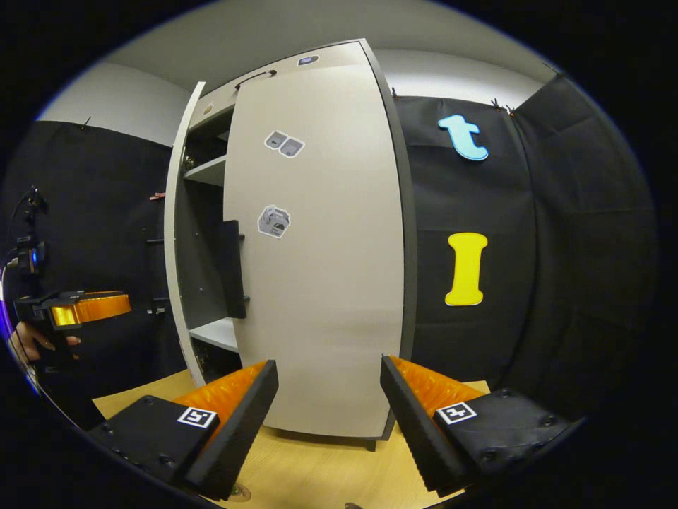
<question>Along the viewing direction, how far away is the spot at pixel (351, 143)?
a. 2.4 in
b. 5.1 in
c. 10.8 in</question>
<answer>c</answer>
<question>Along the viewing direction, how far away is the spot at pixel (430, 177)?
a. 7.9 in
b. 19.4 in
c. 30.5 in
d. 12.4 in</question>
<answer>c</answer>
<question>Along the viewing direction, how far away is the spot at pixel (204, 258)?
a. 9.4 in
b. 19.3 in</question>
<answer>b</answer>
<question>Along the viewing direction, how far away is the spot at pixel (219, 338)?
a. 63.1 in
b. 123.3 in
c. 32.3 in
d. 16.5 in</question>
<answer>d</answer>
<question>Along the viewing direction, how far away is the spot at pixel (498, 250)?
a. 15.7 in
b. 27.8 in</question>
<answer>b</answer>
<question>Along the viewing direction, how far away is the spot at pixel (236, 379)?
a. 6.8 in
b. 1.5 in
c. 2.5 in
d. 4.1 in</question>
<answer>d</answer>
